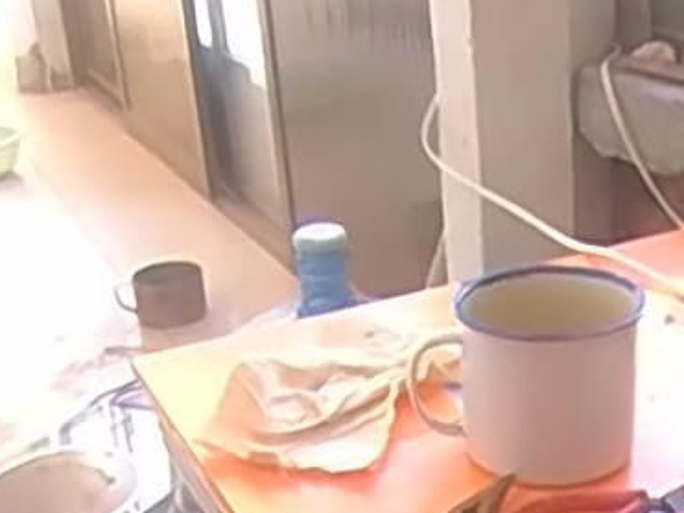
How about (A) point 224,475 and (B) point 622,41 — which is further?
(B) point 622,41

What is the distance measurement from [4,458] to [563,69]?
3.634 ft

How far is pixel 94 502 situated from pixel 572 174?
30.84 inches

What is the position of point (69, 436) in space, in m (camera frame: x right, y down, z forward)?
(-0.427, 0.281, 1.927)

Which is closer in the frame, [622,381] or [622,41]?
[622,381]

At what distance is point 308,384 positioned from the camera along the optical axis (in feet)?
2.638

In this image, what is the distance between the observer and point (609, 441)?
695 millimetres

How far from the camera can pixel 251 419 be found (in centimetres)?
76.9

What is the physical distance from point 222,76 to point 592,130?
4.379ft

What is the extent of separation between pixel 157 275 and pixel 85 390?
11.32 inches

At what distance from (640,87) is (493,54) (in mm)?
143

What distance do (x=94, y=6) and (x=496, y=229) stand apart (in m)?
1.652

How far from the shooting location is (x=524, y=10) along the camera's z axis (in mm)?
1150

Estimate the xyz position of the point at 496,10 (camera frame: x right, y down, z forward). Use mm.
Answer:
(140, -222, 1150)

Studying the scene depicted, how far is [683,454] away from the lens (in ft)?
2.349

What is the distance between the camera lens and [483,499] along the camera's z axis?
0.673 metres

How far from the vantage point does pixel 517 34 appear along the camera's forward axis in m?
1.164

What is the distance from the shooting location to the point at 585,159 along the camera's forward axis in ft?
4.057

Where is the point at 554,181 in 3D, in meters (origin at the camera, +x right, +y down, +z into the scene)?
(0.210, -0.073, 1.249)

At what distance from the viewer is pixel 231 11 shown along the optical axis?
7.292ft
